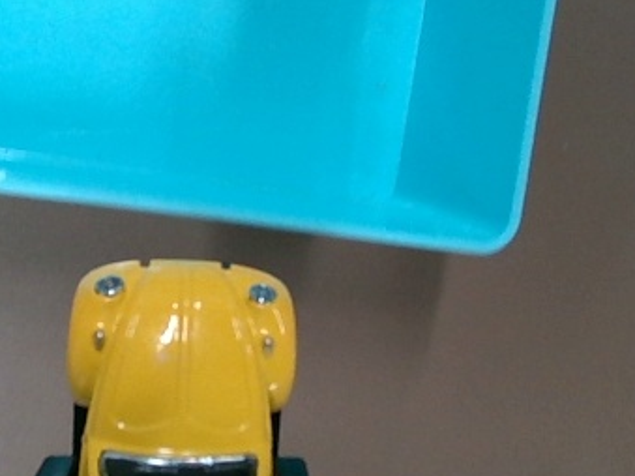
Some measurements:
Is the spot at [266, 96] more distant from the camera than 9 inches? Answer yes or no.
Yes.

closer one? the spot at [175, 460] / the spot at [150, 218]
The spot at [175, 460].

Estimate depth: the spot at [474, 422]. (in inches) No need to be exact.
16 inches.

How far from the camera would you say the spot at [472, 171] is? (in inches) No need to be exact.
13 inches.

Which is nearer to us in this shot, the spot at [579, 317] or the spot at [429, 177]?
The spot at [429, 177].

What's the length of the vector from the spot at [472, 171] to the spot at [266, 96]? (in inches) No need to be exact.
4 inches.

